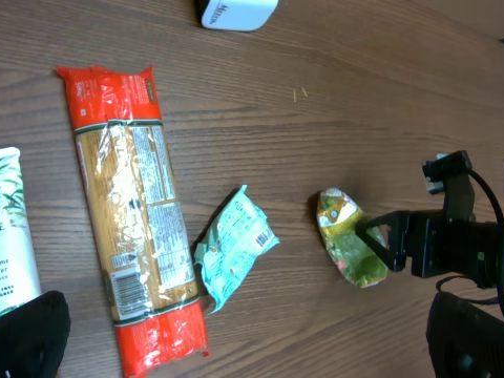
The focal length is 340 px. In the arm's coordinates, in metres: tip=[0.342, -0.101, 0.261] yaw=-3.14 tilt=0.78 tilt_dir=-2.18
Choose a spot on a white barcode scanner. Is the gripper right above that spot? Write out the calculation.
White barcode scanner: at (228, 15)
Going straight down, the gripper lands at: (103, 262)
Gap right in the picture ≈ 0.113 m
Gap up in the picture ≈ 0.283 m
Picture right, in the arm's axes = (cos(yaw), sin(yaw)) = (cos(-3.14), sin(-3.14)) = (-1.000, -0.002)
Picture up, in the arm's axes = (-sin(yaw), cos(yaw)) = (0.002, -1.000)
Move = gap right × picture right + gap up × picture up = 0.113 × (-1.000, -0.002) + 0.283 × (0.002, -1.000) = (-0.112, -0.283) m
Target = tip + move = (0.342, -0.101) + (-0.112, -0.283) = (0.230, -0.384) m
Distance to move = √((-0.112)² + (-0.283)²) = 0.304 m
Lined up (within 0.02 m)? 0.304 ≥ 0.02, so no
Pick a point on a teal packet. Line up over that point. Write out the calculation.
Teal packet: at (239, 237)
Going straight down, the gripper lands at: (103, 262)
Gap right in the picture ≈ 0.137 m
Gap up in the picture ≈ 0.025 m
Picture right, in the arm's axes = (cos(yaw), sin(yaw)) = (cos(-3.14), sin(-3.14)) = (-1.000, -0.002)
Picture up, in the arm's axes = (-sin(yaw), cos(yaw)) = (0.002, -1.000)
Move = gap right × picture right + gap up × picture up = 0.137 × (-1.000, -0.002) + 0.025 × (0.002, -1.000) = (-0.137, -0.025) m
Target = tip + move = (0.342, -0.101) + (-0.137, -0.025) = (0.205, -0.126) m
Distance to move = √((-0.137)² + (-0.025)²) = 0.139 m
Already lined up (within 0.02 m)? 0.139 ≥ 0.02, so no
